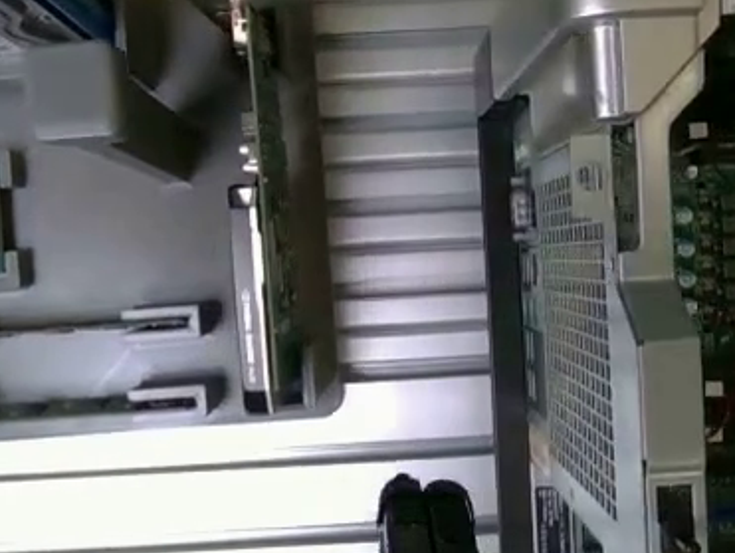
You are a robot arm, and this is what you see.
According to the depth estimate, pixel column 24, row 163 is 37 cm from the camera.
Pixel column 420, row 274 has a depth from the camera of 38 cm.
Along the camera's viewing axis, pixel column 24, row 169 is 37 cm out.
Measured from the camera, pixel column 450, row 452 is 38 cm away.
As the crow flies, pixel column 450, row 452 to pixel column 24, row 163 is 25 cm.
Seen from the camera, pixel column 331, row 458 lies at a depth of 38 cm.
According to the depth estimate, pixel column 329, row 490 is 38 cm from the camera.
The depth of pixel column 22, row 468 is 38 cm.
